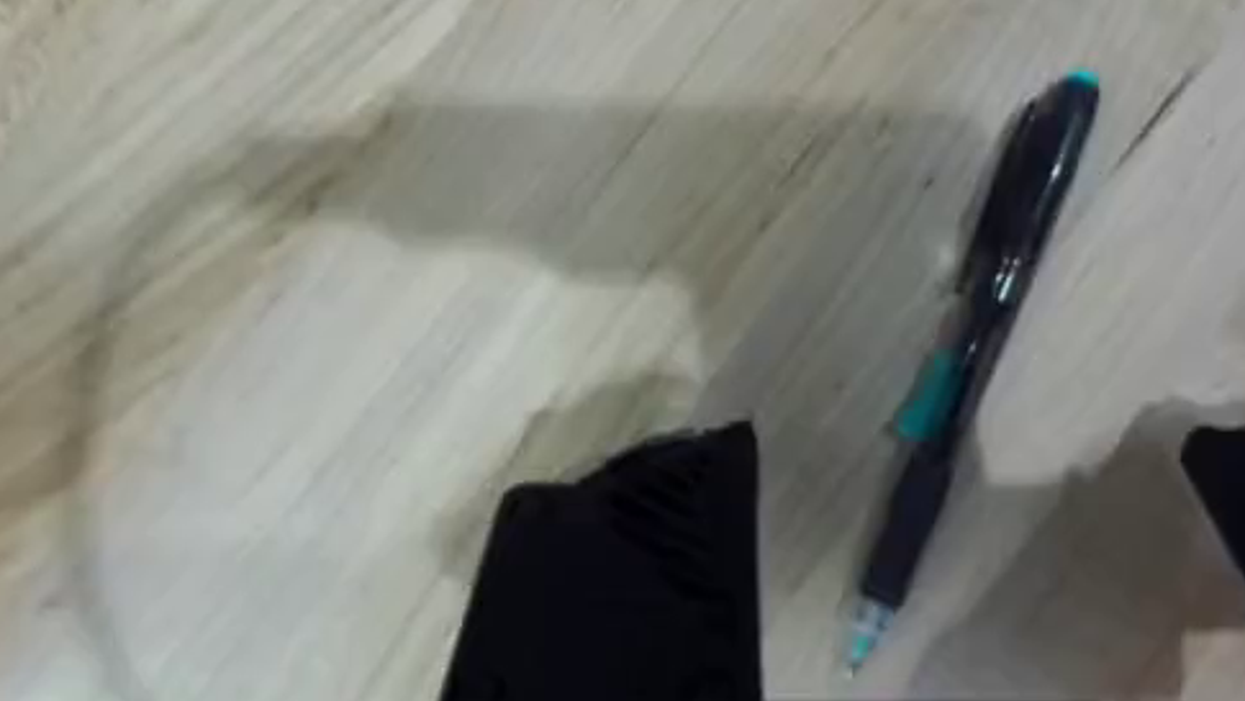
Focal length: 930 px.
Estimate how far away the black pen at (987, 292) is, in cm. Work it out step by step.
Actual size ≈ 14.3 cm
Opposite edges: (847, 657), (1071, 75)
Size in the image = sqrt((1071 - 847)^2 + (657 - 75)^2) = 624 px
Depth = focal length * actual size / size in the image = 930 * 14.3 / 624 = 21.3 cm
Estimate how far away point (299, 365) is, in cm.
20.3
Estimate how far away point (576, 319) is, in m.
0.209
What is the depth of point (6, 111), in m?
0.192
